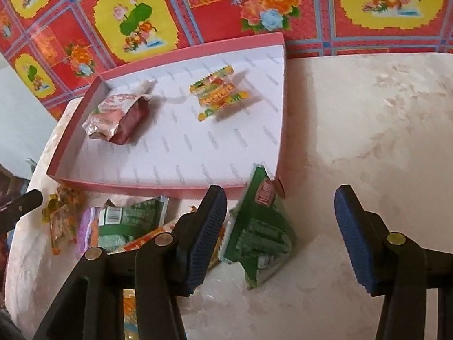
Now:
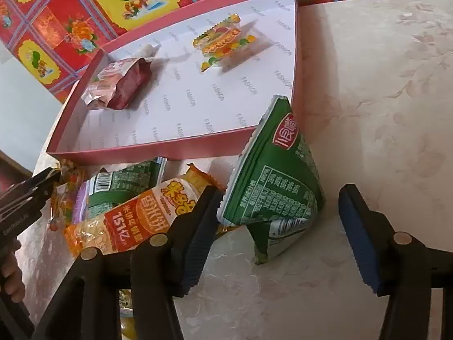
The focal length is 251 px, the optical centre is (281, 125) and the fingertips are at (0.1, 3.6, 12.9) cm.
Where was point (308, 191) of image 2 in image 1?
[285, 235]
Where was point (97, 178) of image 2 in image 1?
[107, 211]
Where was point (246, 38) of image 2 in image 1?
[239, 93]
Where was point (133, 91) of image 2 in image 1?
[132, 127]
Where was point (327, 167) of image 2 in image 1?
[303, 216]
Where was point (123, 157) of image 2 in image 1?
[126, 191]
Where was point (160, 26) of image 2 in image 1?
[157, 64]
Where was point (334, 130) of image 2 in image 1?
[311, 184]
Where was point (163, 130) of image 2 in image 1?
[163, 170]
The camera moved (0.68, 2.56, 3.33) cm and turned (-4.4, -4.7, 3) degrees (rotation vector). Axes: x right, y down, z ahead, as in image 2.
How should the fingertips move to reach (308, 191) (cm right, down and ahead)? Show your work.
Same point in image 1: (285, 235)
Lens distortion: too large to triangulate
Depth: about 10.2 cm
Right of the camera = (x - centre x) * depth / focal length = (308 - 281) * 10.2 / 251 = 1.1 cm
Down from the camera = (y - centre y) * depth / focal length = (191 - 125) * 10.2 / 251 = 2.7 cm
From the fingertips = (right, down, depth) - fingertips = (1.1, 2.7, 10.2) - (0.1, 3.6, 12.9) = (1.0, -0.9, -2.7) cm
Between the fingers? maybe
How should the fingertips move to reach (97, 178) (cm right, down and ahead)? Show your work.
Same point in image 1: (107, 211)
Lens distortion: noticeable, but triangulation still works here
Corrected for the turn = (107, 211) rotated by (4.4, 4.7, -3) degrees = (143, 194)
Parallax in x = 143 - 97 = 46 px
Pixels from centre = 143 - 281 = -138 px
Depth = (focal length * move right - pixels from centre * move ahead) / parallax = (251 * 0.68 - (-138) * 3.33) / 46 = (170.68 - (-459.54)) / 46 = 630.22 / 46 = 13.7 cm
Right of the camera: about -12.8 cm
Down from the camera: about 3.7 cm
From the fingertips = (right, down, depth) - fingertips = (-12.8, 3.7, 13.7) - (0.1, 3.6, 12.9) = (-12.9, 0.1, 0.8) cm
Between the fingers? no
